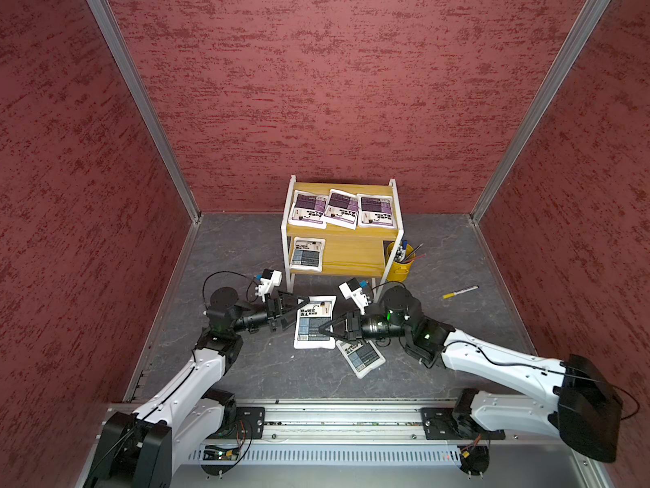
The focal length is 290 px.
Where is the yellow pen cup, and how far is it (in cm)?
(404, 254), 98.3 cm
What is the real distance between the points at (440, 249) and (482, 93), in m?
0.535
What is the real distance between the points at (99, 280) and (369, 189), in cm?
73.9
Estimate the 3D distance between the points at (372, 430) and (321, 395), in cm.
15.4
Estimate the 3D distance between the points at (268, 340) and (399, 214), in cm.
53.8
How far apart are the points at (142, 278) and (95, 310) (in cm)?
19.1
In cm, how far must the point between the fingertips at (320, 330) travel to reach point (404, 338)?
19.4
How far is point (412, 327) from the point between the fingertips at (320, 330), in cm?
21.2
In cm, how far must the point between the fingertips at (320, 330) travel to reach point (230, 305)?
21.4
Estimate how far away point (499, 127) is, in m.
0.976
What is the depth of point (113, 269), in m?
0.788
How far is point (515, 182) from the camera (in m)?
1.036
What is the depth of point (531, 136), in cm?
95.3
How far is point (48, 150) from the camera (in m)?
0.599
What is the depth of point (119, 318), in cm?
81.3
